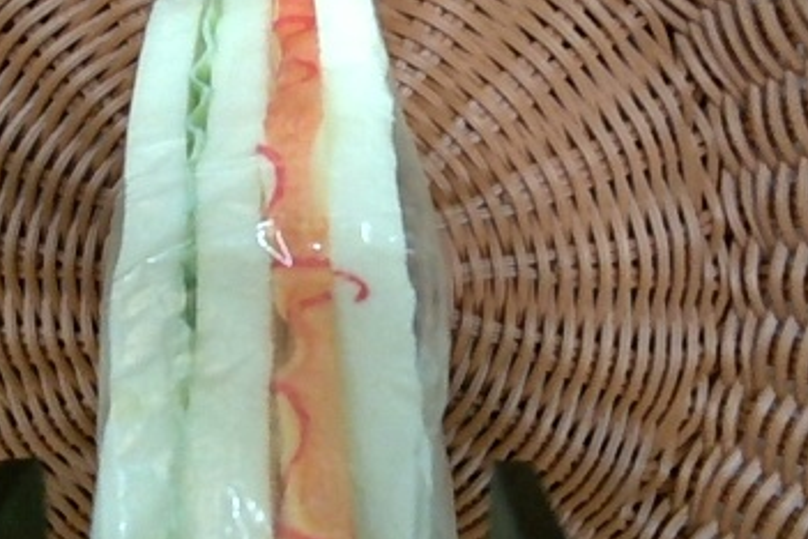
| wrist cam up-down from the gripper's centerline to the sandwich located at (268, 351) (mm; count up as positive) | +34 |
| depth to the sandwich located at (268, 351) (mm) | 134 |
